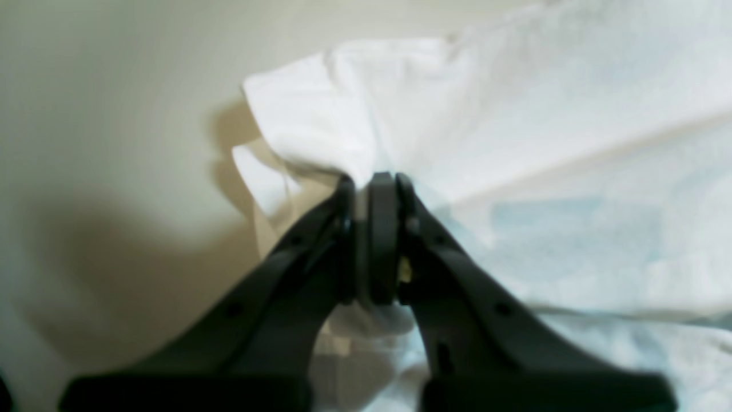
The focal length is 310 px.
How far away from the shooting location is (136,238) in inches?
6.86

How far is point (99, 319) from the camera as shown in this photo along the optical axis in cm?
19.4

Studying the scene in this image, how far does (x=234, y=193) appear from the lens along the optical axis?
150 millimetres

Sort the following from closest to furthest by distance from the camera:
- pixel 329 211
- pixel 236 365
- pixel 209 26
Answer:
pixel 236 365 → pixel 329 211 → pixel 209 26

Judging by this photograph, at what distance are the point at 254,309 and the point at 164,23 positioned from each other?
0.155 meters

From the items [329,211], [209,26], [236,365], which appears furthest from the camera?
[209,26]

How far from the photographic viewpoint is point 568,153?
0.120m

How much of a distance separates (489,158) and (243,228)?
11.6cm

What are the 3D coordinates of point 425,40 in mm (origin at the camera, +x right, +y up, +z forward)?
(21, 66, 122)

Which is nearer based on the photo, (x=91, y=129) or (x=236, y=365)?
(x=236, y=365)

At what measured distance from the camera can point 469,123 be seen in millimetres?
121

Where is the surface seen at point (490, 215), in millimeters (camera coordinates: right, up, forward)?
(47, -2, 124)

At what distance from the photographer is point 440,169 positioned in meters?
0.124

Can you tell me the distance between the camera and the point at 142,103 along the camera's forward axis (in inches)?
6.17

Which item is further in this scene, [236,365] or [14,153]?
[14,153]

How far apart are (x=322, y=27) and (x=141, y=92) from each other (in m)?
0.102

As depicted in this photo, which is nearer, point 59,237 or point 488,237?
point 488,237

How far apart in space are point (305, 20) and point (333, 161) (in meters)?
0.061

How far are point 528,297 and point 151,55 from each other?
0.206 meters

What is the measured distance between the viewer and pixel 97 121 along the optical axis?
16.6 cm

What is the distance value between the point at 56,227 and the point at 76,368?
0.099 metres

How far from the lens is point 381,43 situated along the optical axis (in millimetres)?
123

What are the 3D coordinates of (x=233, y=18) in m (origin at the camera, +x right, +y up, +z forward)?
(-0.062, 0.085, 0.137)
